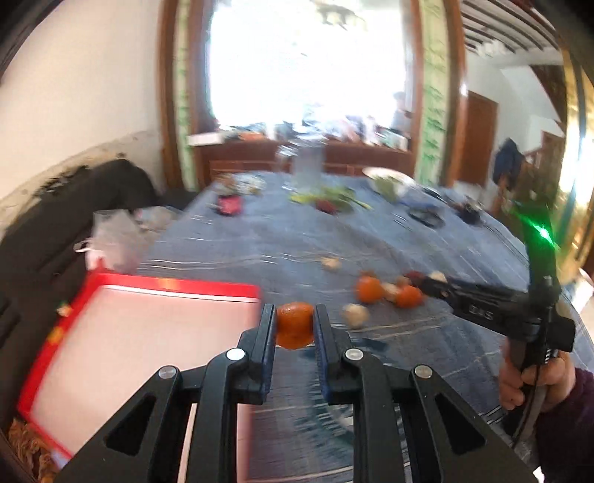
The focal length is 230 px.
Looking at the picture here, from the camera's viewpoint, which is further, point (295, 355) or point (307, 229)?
point (307, 229)

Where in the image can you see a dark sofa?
(55, 230)

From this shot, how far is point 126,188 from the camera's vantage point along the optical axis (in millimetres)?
947

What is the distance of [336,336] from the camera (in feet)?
0.296

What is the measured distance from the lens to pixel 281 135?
1.123m

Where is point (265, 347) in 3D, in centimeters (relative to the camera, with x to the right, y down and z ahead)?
(-1.2, 3.8, 8.5)

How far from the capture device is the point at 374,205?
55.2cm

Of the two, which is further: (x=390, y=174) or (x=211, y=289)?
(x=390, y=174)

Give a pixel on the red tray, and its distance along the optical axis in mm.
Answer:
(178,285), 271 mm

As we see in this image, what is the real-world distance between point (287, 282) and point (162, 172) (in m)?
1.633

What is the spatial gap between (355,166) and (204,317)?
3.302 feet

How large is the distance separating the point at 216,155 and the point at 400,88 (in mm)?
1093

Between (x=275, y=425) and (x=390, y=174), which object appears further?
(x=390, y=174)

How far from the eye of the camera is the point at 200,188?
1.313 metres

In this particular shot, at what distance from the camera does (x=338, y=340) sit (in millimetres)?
87

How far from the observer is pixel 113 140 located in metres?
0.952

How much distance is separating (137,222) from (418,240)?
1036 mm

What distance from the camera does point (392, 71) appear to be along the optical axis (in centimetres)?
86.4

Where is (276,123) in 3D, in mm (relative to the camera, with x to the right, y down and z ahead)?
(-98, -684, 1090)
